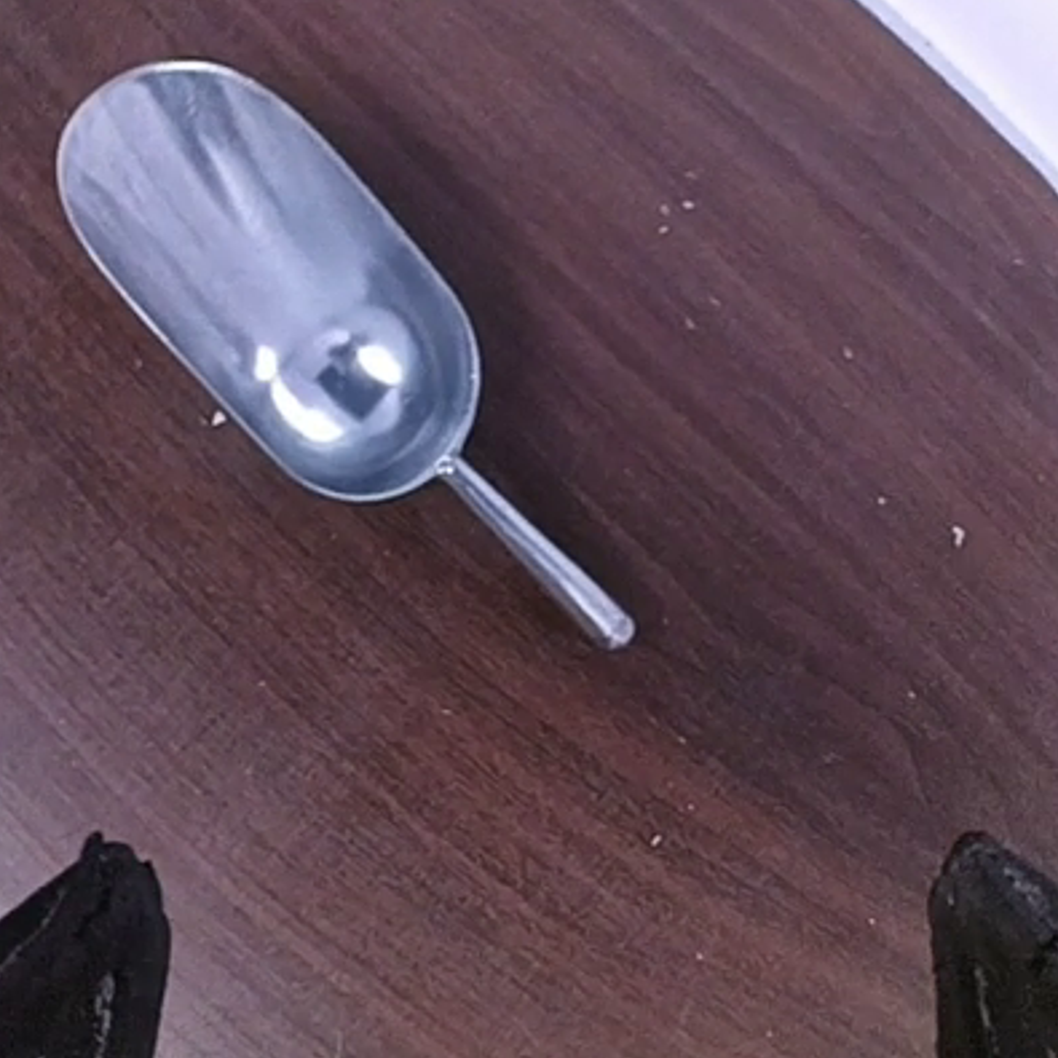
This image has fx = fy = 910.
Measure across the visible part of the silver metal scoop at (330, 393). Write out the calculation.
True span ≈ 5.6 cm
Endpoints: (266, 452), (449, 287)
Span in pixels = sqrt((449 - 266)^2 + (452 - 287)^2) = 246 px
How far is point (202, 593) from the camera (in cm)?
21.4
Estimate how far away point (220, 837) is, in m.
0.199
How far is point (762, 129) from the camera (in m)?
0.296
